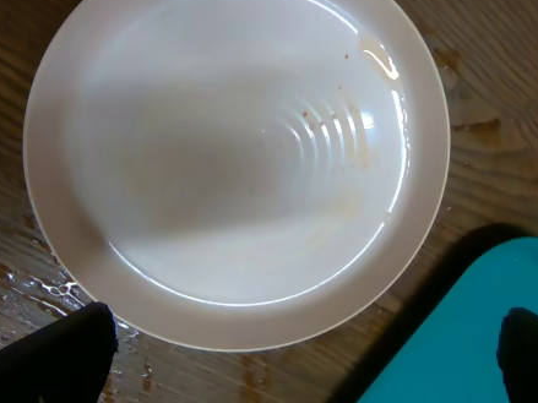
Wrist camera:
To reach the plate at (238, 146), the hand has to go left.
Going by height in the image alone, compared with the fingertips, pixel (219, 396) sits lower.
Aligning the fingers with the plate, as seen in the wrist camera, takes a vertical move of 3 mm up.
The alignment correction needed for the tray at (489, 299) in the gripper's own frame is 123 mm to the right and 114 mm down.
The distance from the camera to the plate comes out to 194 mm.
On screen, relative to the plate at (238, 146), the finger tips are lower.
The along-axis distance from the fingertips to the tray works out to 134 mm.
